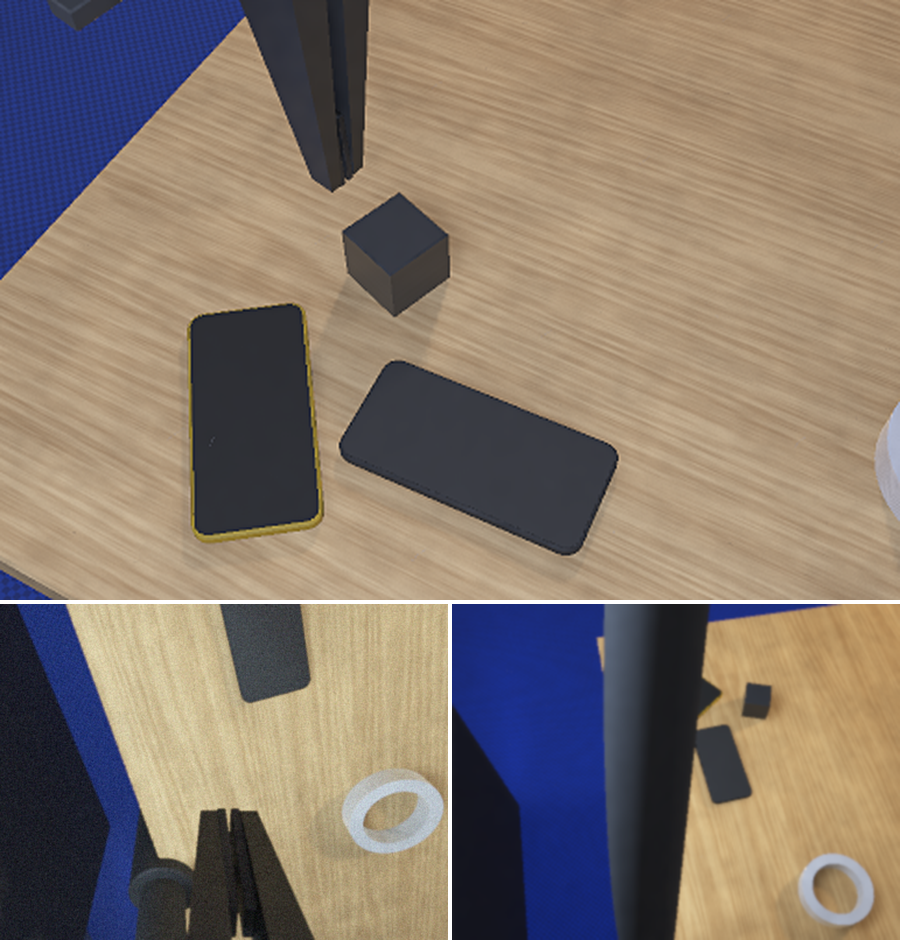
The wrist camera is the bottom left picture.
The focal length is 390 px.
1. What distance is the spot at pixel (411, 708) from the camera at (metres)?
Roughly 0.426 metres.
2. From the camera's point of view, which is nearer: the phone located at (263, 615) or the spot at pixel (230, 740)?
The phone located at (263, 615).
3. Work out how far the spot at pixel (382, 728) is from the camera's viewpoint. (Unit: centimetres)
Roughly 43.6 centimetres.
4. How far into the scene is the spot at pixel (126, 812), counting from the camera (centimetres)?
Roughly 133.8 centimetres.
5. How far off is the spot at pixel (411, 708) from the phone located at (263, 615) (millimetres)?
Roughly 195 millimetres.
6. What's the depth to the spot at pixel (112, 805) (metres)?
Roughly 1.316 metres.
